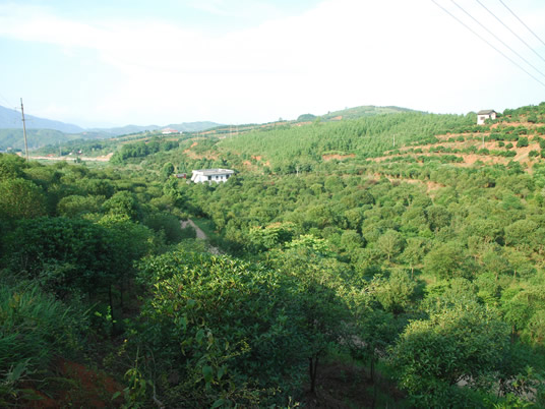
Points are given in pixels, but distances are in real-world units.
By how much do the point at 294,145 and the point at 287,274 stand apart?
207 feet

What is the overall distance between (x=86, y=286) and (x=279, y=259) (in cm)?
535

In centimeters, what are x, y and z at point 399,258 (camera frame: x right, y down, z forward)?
(785, 338, 2220)

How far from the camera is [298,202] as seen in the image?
38838mm

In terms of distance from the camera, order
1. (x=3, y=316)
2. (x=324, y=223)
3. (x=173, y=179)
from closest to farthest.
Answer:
(x=3, y=316) → (x=324, y=223) → (x=173, y=179)

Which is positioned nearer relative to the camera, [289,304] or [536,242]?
[289,304]

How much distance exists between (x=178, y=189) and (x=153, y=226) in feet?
84.3

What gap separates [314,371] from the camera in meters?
8.77

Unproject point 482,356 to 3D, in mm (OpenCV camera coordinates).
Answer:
(4331, 3138, 7429)

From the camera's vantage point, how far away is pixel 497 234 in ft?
75.9

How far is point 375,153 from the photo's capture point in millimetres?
58274

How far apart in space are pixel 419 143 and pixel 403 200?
24.1m

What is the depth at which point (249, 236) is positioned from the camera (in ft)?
75.6

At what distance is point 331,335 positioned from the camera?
8501 mm

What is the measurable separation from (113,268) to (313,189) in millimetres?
34729

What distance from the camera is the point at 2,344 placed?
11.6 feet

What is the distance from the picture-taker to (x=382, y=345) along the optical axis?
9.63 metres

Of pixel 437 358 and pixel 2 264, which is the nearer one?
pixel 437 358

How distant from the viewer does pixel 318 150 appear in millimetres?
67377

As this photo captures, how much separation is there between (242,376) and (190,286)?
1.74 metres

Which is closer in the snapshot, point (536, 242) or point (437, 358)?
point (437, 358)

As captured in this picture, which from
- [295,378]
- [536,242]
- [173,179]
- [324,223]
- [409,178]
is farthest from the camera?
[173,179]

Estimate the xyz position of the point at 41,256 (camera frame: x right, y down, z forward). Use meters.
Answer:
(-5.80, 1.31, 8.73)
